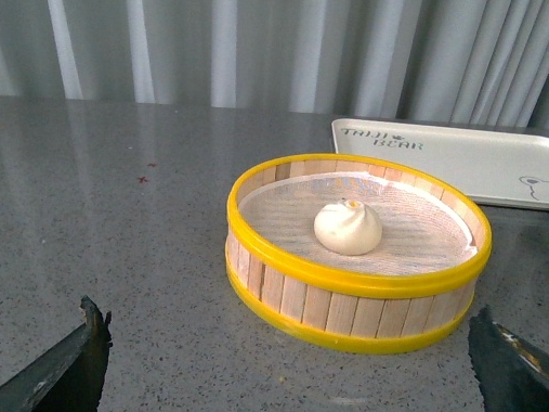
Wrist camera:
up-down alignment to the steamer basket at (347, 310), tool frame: 117 mm down
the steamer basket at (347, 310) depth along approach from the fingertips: 152 mm
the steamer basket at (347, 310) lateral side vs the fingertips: right
